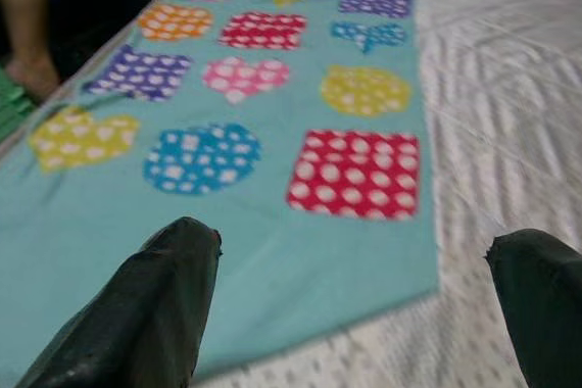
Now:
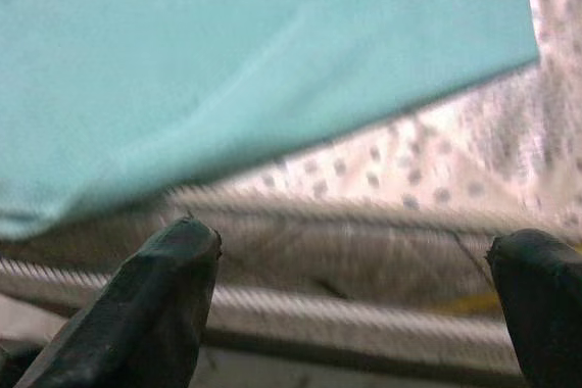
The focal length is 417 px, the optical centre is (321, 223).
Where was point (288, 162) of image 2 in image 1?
[252, 369]
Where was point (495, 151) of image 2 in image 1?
[402, 368]
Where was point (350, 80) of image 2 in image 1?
[302, 300]
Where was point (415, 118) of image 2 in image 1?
[347, 335]
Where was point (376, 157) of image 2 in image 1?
[317, 369]
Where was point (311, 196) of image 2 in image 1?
out of view
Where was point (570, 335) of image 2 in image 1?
on the gripper
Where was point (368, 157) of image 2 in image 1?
[311, 368]
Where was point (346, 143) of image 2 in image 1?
[296, 355]
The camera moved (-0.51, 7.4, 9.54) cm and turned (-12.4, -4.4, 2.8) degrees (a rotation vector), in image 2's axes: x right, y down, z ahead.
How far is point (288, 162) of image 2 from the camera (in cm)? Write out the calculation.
Match in image 1: (252, 369)
Lens distortion: small
Without the rotation = (252, 369) rotated by (12.4, 4.4, -2.8) degrees = (292, 275)
Parallax in y = 275 - 162 = 113 px
Pixels from centre = 275 - 223 = 52 px
Depth = (focal length * move down - pixels from centre * move ahead) / parallax = (417 * 7.4 - 52 * 9.54) / 113 = (3085.8 - 496.08) / 113 = 2589.72 / 113 = 22.9 cm
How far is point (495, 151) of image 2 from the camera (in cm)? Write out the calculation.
Match in image 1: (402, 368)
Lens distortion: small
Without the rotation = (402, 368) rotated by (12.4, 4.4, -2.8) degrees = (436, 270)
Parallax in y = 270 - 151 = 119 px
Pixels from centre = 270 - 223 = 47 px
Depth = (focal length * move down - pixels from centre * move ahead) / parallax = (417 * 7.4 - 47 * 9.54) / 119 = (3085.8 - 448.38) / 119 = 2637.42 / 119 = 22.2 cm
